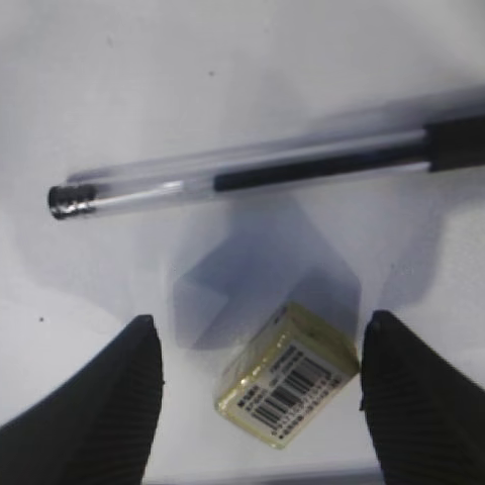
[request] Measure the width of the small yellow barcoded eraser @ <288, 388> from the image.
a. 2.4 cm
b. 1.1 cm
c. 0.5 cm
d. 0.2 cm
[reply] a.
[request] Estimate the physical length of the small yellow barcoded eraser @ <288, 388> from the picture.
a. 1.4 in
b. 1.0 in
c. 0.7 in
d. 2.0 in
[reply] a.
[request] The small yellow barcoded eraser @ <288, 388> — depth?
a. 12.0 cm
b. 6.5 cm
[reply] a.
